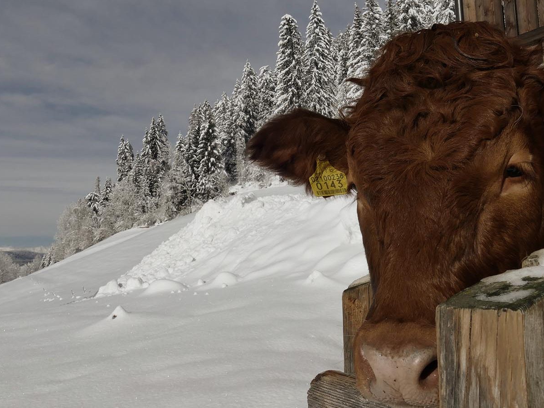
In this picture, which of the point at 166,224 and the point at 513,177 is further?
the point at 166,224

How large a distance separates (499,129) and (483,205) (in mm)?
292

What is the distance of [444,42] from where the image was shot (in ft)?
6.59

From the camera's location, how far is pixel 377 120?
1788 millimetres

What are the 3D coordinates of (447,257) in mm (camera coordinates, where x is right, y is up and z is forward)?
(559, -169, 1458)

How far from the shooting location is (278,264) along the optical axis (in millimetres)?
7690

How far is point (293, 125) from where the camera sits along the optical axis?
2.48 meters

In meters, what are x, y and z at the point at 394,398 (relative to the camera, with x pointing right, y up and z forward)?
(0.29, -0.47, 1.10)

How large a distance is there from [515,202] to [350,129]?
2.50 feet

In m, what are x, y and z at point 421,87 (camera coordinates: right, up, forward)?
(0.59, 0.46, 1.82)

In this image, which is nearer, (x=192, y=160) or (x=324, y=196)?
(x=324, y=196)

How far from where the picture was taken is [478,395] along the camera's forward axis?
861 mm

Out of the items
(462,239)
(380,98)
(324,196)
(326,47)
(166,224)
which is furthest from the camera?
(326,47)

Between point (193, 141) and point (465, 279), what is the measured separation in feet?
156

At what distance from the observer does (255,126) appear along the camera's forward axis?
53.2 m

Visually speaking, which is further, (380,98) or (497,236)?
(380,98)

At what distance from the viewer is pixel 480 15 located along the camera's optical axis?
5.97 m

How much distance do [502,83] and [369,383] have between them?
1.28 metres

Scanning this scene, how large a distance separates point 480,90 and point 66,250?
65.3 m

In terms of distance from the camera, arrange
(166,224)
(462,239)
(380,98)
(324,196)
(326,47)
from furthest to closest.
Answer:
(326,47), (166,224), (324,196), (380,98), (462,239)

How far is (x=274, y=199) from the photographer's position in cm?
1746

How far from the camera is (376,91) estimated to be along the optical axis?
1932 millimetres

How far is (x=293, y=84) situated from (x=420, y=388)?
138 feet
